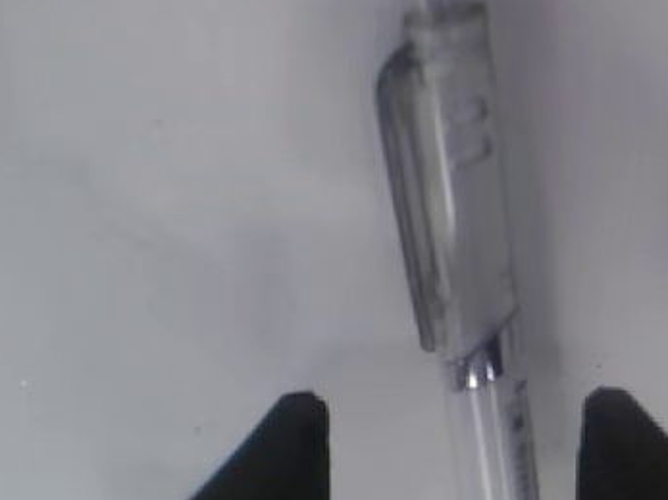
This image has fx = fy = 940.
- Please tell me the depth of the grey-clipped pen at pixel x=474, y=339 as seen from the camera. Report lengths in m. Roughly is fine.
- 0.13 metres.
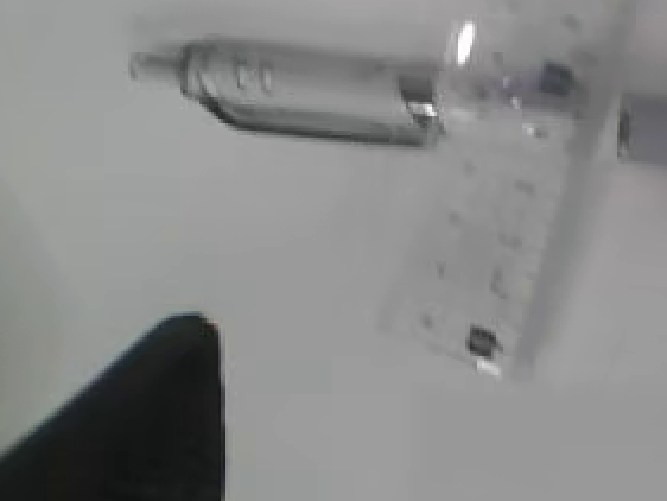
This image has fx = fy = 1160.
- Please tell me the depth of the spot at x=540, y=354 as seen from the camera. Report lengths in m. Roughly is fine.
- 0.22 metres.
